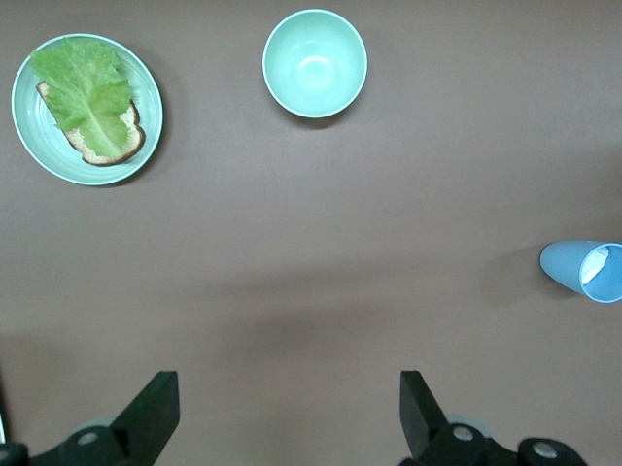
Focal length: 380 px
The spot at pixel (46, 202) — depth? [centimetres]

Roughly 54.8 cm.

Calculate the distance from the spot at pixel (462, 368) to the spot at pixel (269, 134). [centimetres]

Roughly 47.4 cm.

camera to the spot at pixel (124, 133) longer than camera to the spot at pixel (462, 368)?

No.

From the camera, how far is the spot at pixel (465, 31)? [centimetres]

Roughly 53.5 cm.

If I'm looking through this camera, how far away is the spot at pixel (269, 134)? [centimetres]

Roughly 54.6 cm.

